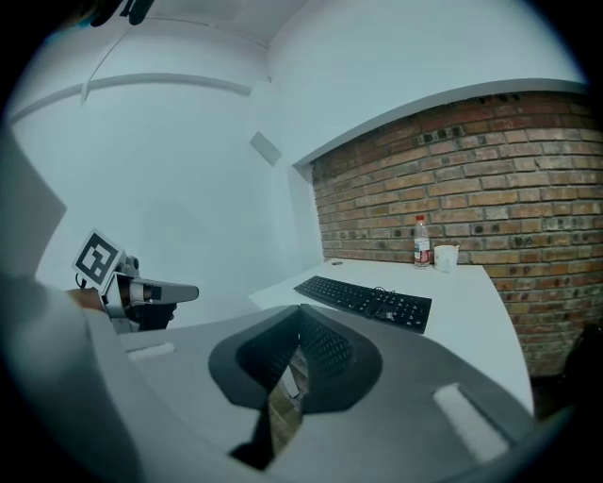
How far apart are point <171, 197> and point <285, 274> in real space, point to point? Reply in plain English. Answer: They're about 81.7 cm apart.
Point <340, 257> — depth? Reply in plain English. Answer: Its depth is about 89.1 cm.
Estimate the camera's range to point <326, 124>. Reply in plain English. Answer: Its depth is about 61.6 cm.
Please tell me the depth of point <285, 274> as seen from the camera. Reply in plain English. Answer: The depth is 96.6 cm.
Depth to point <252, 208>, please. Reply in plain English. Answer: 84.3 cm, roughly.
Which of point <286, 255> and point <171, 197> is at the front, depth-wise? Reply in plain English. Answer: I'd say point <171, 197>.
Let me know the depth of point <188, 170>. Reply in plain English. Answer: That's 60.4 cm.
